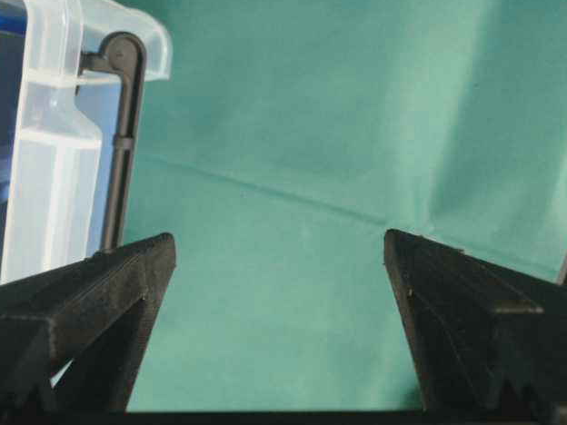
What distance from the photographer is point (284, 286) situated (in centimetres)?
38.0

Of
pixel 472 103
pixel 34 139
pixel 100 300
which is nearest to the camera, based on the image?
pixel 100 300

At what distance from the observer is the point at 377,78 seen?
35.2 centimetres

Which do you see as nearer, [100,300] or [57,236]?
[100,300]

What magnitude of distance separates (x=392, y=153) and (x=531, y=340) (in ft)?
0.927

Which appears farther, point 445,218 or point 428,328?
point 445,218

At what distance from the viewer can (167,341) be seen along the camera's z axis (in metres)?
0.392

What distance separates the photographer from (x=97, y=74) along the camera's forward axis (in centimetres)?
24.3

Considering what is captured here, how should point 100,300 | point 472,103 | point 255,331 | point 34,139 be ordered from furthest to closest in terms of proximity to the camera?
point 255,331, point 472,103, point 34,139, point 100,300

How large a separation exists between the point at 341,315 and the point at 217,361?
0.089 metres

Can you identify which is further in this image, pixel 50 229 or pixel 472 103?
pixel 472 103

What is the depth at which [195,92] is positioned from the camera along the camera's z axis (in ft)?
1.180

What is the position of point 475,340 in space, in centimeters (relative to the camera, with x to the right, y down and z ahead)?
(3.4, 2.2, 10.3)

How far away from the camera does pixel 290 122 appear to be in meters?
0.360

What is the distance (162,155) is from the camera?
368mm

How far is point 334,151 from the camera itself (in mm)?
361

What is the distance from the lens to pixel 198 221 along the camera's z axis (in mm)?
375

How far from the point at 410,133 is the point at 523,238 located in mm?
96

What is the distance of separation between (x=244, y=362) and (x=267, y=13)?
22.2 cm

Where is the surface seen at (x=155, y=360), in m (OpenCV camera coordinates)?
(-0.086, 0.099, 0.395)

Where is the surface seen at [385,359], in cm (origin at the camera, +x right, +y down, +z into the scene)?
(6.7, 9.6, 38.4)

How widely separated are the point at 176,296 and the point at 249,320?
5.0 centimetres

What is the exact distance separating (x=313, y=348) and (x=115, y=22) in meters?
0.233
